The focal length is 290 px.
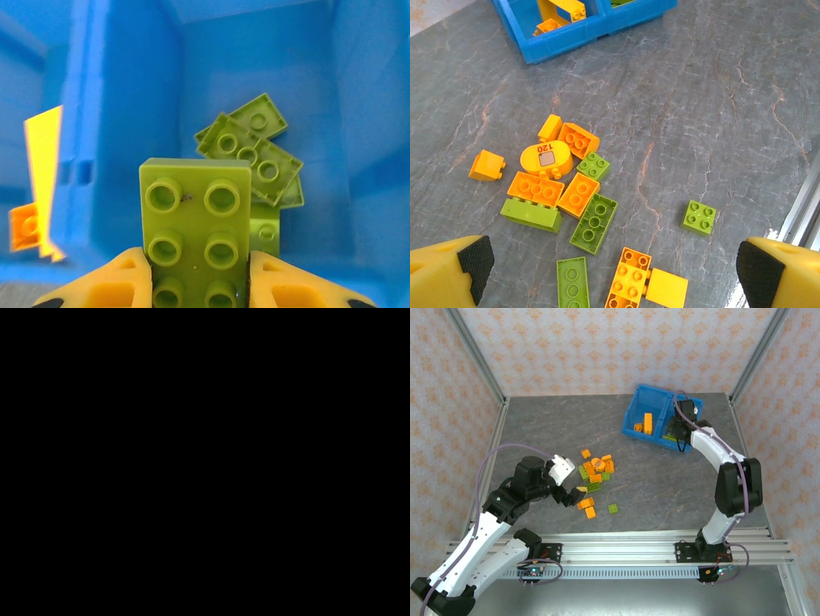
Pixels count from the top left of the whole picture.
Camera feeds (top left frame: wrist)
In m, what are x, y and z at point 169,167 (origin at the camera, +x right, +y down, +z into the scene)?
(-0.010, 0.004, 0.078)

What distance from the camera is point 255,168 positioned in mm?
184

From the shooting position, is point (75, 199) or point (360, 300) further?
point (75, 199)

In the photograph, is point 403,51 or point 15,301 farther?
point 15,301

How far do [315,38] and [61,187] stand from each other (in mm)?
213

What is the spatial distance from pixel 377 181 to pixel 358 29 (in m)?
0.091

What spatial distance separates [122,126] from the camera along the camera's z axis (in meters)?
0.153

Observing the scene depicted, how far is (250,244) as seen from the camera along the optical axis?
0.179 meters

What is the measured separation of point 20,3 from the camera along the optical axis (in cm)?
24.3

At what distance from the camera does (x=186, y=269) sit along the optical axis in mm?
83

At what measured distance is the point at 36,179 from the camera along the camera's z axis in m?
0.190

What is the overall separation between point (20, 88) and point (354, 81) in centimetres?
28.3

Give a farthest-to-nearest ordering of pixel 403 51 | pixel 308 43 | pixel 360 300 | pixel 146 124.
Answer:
1. pixel 308 43
2. pixel 146 124
3. pixel 403 51
4. pixel 360 300

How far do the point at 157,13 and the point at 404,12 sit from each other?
15.7cm

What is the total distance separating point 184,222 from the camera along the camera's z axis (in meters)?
0.081

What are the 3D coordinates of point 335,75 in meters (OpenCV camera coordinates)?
(0.100, -0.060, 0.220)

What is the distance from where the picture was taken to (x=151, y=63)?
19.5cm
